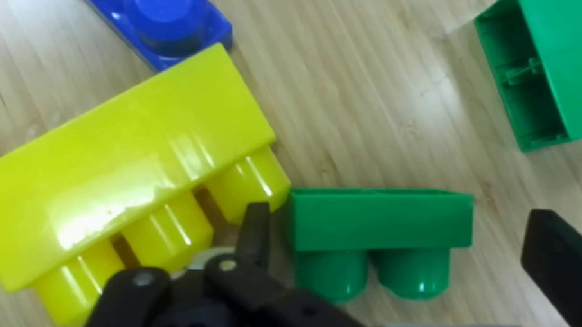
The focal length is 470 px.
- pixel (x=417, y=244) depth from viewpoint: 16 cm.
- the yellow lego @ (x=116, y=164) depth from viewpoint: 15 cm.
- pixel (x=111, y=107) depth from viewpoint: 15 cm.
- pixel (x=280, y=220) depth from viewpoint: 19 cm.
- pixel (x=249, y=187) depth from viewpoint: 16 cm.
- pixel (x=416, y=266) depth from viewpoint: 16 cm.
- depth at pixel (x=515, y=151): 20 cm.
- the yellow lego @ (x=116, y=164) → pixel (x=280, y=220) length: 6 cm.
